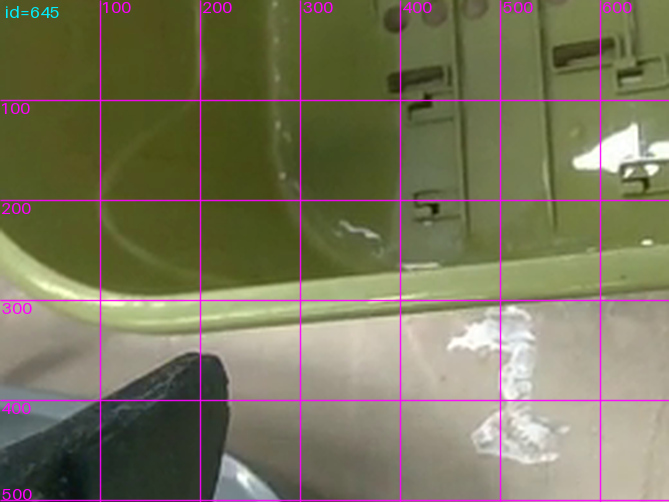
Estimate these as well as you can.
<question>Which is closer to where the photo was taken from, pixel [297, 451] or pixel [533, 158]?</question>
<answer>Pixel [533, 158]</answer>
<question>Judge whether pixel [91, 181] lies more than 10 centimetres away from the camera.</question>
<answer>Yes</answer>
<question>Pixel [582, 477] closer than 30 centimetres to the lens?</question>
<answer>No</answer>
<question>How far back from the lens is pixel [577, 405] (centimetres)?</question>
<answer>35.8 centimetres</answer>
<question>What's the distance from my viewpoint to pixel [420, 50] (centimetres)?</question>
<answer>37.7 centimetres</answer>
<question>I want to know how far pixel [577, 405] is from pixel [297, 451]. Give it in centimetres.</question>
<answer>11.5 centimetres</answer>
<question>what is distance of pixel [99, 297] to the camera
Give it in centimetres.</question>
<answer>24.7 centimetres</answer>
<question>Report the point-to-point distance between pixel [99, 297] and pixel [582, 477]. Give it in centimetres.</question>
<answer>19.2 centimetres</answer>
